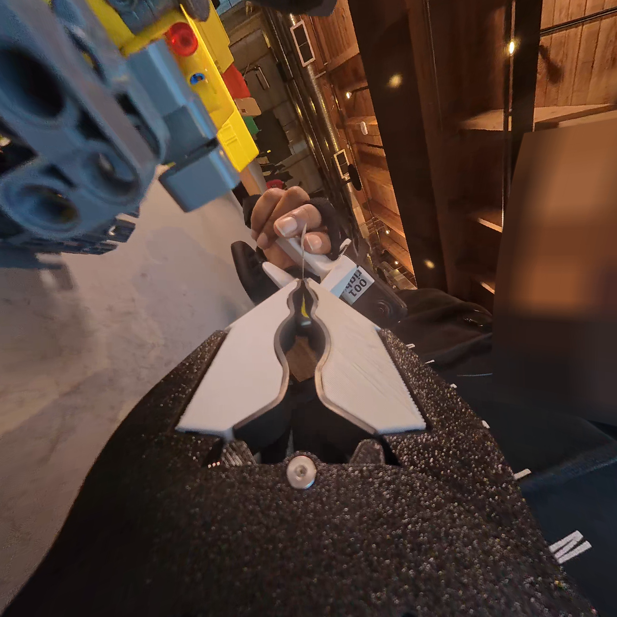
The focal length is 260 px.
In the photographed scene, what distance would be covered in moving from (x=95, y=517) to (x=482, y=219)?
4.630 m

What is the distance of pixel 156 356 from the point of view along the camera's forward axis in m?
0.154

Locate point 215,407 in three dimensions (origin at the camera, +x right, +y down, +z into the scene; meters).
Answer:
(-0.025, 0.026, 0.069)

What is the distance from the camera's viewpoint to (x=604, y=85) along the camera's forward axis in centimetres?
206.5

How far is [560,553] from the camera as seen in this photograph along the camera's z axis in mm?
179

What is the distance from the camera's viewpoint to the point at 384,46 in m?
3.064

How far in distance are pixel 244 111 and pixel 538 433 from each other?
3481 mm

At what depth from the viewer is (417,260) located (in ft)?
16.194

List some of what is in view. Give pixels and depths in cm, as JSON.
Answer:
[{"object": "pale tabletop", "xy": [83, 334], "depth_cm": 11.9}]

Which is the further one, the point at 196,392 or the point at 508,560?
the point at 196,392

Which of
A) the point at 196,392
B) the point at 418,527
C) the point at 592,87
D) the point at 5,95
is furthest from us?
the point at 592,87

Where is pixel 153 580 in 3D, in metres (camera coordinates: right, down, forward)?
(-0.024, 0.041, 0.039)

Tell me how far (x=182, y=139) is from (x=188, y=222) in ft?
0.878

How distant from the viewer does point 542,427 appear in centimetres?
23.6

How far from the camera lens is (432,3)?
2800 millimetres

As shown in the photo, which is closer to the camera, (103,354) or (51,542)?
(51,542)

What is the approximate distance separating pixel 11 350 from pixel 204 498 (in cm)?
9.8

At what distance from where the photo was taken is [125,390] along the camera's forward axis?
0.125 m
